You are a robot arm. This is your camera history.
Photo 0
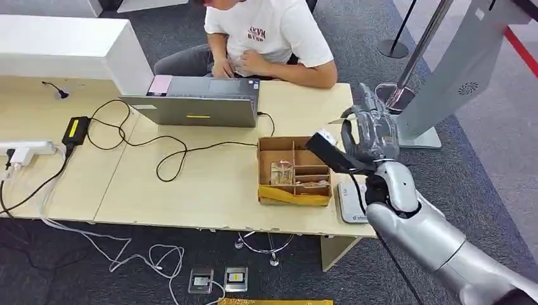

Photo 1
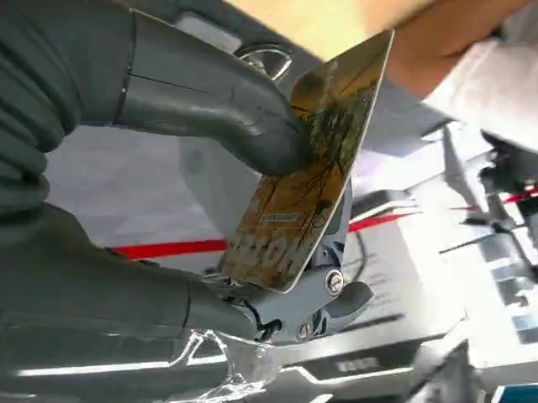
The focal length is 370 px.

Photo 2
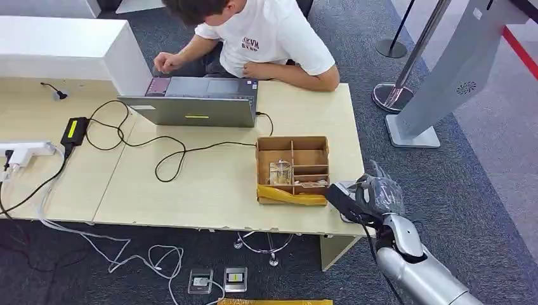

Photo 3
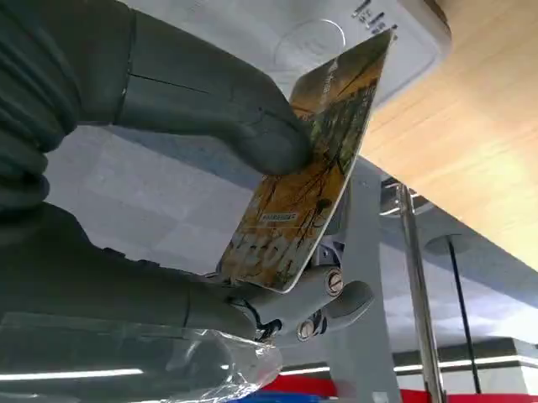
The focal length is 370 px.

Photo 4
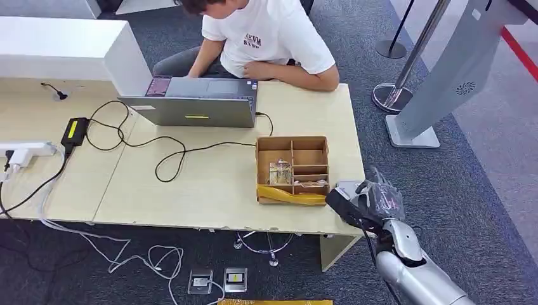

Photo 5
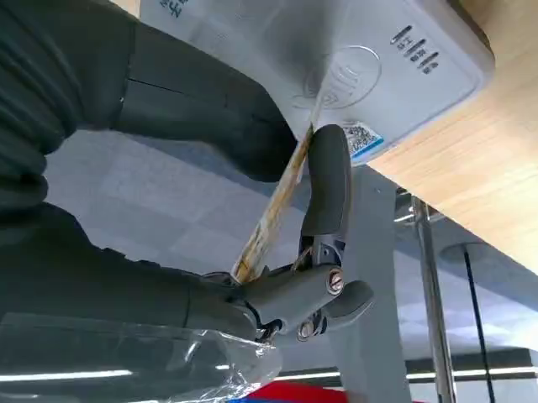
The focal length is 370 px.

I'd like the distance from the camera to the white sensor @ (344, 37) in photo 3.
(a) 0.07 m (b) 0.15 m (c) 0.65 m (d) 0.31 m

b

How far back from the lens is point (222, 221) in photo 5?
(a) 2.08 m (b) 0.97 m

a

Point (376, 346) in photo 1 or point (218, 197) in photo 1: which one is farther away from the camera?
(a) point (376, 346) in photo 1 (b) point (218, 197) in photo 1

a

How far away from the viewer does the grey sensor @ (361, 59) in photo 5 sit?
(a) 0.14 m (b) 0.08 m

a

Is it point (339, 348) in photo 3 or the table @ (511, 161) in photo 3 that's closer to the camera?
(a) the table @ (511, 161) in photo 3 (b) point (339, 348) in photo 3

a

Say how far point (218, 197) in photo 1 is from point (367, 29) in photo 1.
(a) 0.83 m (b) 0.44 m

a

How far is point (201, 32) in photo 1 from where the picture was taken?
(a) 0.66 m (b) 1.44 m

b

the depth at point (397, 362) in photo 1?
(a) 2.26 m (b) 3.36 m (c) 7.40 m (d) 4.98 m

d

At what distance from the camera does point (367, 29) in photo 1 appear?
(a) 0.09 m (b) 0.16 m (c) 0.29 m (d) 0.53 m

d

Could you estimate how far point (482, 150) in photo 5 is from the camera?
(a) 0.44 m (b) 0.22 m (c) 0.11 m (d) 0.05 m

b

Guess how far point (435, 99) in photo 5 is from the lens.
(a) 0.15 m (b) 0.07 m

a

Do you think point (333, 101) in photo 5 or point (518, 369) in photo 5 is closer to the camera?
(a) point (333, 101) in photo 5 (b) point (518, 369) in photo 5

a

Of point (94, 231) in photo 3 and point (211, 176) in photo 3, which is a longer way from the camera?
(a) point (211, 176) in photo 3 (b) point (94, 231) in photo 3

b

